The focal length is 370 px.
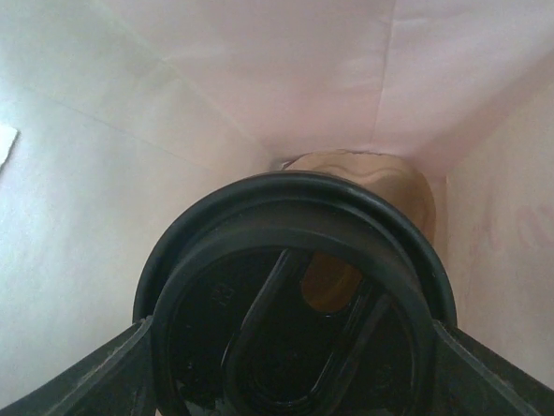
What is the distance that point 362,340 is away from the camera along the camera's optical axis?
3.36 inches

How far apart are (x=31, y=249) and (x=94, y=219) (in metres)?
0.03

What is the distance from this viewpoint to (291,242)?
0.08m

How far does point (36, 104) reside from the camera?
18.9 cm

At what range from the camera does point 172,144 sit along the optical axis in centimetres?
22.8

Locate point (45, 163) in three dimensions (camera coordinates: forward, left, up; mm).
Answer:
(189, 120, 23)

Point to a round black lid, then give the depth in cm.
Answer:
(200, 268), 8.3 cm

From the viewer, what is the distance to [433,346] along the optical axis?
8.1cm

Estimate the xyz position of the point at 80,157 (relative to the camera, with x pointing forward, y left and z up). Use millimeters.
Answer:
(199, 106, 27)

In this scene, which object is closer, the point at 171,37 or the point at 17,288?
the point at 17,288

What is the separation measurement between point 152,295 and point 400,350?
6.6 cm

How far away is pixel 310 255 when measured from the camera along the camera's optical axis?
0.08 m

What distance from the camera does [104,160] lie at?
20.5 cm

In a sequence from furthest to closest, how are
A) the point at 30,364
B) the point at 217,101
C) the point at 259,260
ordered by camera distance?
the point at 217,101
the point at 30,364
the point at 259,260

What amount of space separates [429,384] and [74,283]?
0.18 meters

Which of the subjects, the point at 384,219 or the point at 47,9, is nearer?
the point at 384,219

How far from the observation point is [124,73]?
0.22 m

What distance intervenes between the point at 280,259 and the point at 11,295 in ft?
0.53
